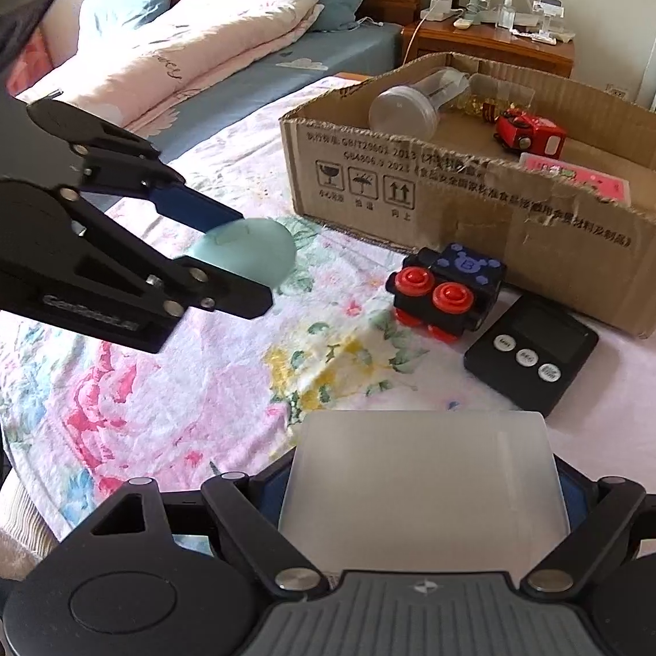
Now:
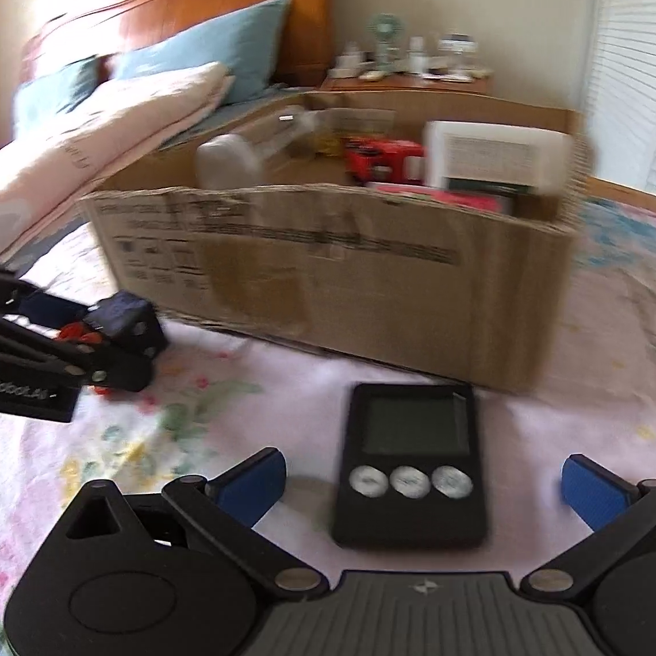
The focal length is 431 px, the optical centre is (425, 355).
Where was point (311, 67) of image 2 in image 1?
[400, 5]
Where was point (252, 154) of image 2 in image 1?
[430, 109]
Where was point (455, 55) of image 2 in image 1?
[544, 17]
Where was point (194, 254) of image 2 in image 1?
[412, 193]
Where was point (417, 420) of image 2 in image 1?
[576, 344]
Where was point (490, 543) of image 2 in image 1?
[619, 430]
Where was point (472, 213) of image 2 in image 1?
[649, 221]
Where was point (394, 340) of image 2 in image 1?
[565, 286]
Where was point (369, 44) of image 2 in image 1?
out of view
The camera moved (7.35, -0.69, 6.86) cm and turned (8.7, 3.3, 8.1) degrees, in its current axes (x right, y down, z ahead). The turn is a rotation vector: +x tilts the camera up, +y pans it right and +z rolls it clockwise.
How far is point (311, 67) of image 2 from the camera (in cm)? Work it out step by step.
Same point in image 1: (400, 5)
Lens distortion: too large to triangulate
Depth ≈ 106.7 cm
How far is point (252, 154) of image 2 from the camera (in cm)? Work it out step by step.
Same point in image 1: (430, 109)
Lens distortion: too large to triangulate
Depth ≈ 23.5 cm
